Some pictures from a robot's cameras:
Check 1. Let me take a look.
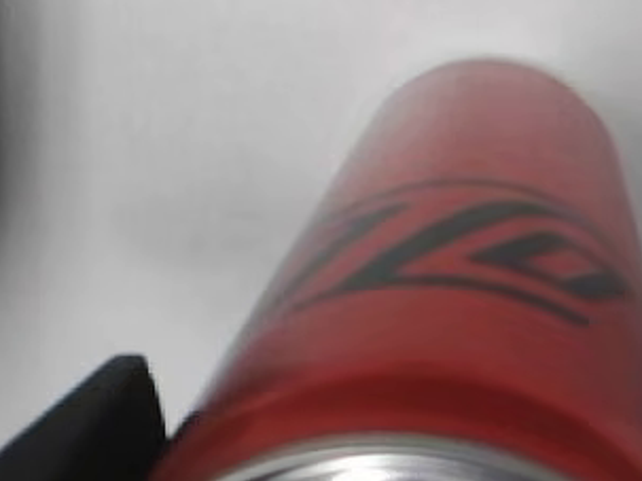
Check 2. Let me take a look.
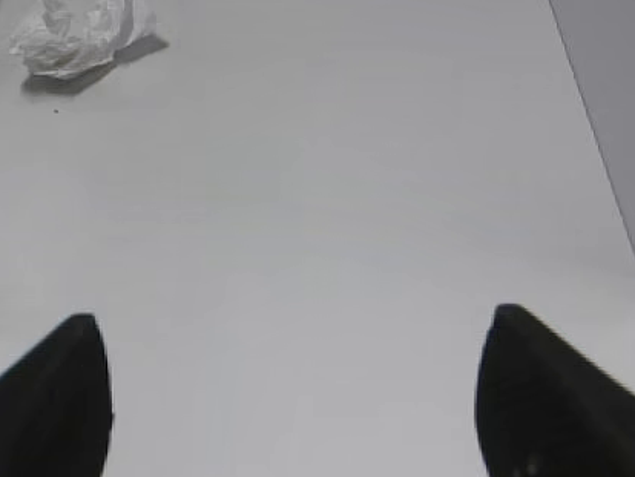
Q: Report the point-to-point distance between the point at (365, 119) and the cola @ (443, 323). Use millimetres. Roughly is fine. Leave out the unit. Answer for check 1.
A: 136
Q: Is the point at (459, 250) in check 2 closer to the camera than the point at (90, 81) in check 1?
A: No
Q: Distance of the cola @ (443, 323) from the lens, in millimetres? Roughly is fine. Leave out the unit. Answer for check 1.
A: 96
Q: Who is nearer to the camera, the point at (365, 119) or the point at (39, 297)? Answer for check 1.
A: point at (365, 119)
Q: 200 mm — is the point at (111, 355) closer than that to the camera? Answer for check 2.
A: No
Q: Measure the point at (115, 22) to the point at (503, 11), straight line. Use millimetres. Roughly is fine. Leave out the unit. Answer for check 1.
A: 85
